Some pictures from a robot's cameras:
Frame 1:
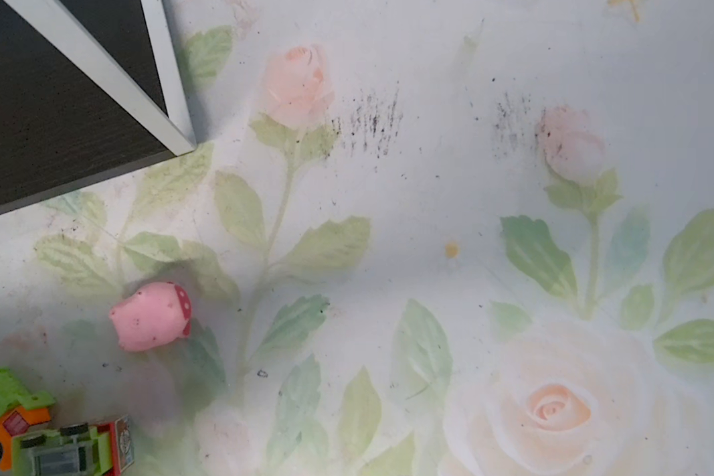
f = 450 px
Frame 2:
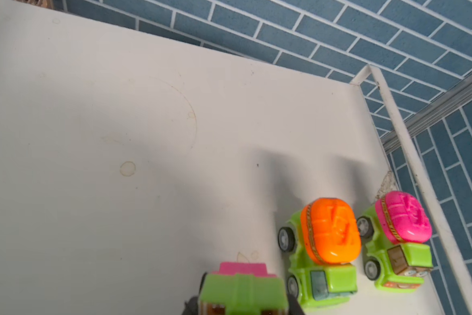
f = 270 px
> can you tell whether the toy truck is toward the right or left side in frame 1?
Left
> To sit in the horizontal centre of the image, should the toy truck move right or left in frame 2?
Left
